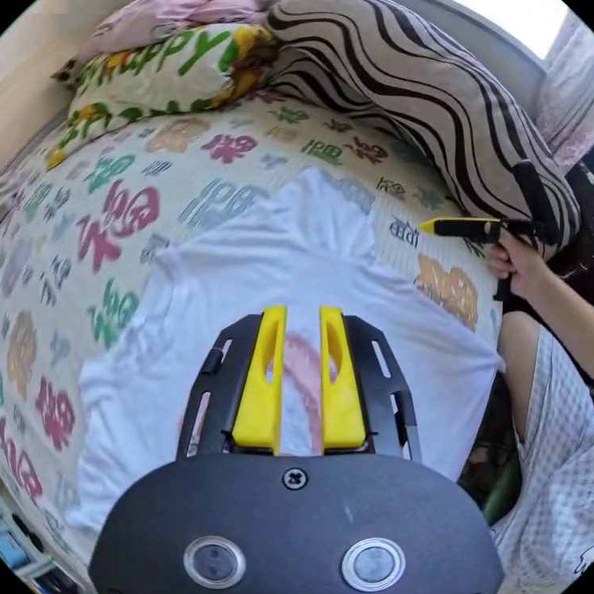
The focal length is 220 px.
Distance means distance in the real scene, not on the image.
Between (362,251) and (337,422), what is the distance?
0.382 metres

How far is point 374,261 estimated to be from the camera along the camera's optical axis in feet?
1.326

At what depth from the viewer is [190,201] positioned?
411 mm

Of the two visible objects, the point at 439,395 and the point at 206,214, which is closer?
the point at 439,395

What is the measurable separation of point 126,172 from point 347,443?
704 millimetres

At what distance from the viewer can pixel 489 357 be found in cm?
36.2

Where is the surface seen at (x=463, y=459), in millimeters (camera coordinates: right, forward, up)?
(322, 291, -313)

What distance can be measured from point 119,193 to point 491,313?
0.925m

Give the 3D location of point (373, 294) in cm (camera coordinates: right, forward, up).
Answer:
(13.4, 37.9, 0.5)

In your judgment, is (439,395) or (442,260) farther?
(442,260)

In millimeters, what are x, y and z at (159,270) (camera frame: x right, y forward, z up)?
(-241, 351, 47)

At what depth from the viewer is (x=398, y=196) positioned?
49.0cm

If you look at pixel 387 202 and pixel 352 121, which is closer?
pixel 387 202

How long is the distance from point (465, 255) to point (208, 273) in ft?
1.868

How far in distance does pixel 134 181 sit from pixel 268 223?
37.4 centimetres

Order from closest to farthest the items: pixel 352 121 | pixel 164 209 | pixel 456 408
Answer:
pixel 456 408
pixel 164 209
pixel 352 121

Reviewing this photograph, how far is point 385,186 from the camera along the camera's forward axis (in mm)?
497

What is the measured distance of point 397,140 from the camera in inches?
23.80

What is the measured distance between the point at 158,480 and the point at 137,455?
36.0cm

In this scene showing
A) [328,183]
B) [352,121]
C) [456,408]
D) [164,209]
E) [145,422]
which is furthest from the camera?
[352,121]

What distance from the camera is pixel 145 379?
290mm

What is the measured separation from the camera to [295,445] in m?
0.283

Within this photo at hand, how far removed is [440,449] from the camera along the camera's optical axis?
296 mm
